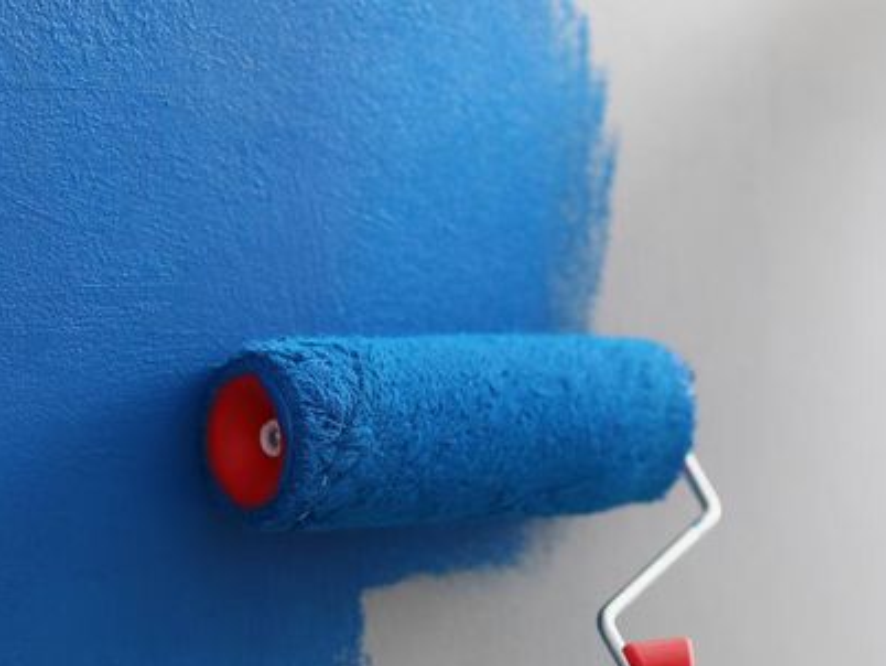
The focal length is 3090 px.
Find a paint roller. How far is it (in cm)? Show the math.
Location: (463, 450)
Opposite edges: (214, 395), (719, 506)
Span in the image = sqrt((719 - 214)^2 + (506 - 395)^2) = 517 px
Physical span: about 19.0 cm
Depth = focal length * physical span / span in the image = 3090 * 19.0 / 517 = 113.6 cm
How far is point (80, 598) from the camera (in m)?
1.133
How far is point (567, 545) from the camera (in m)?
1.288
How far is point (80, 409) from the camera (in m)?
1.122
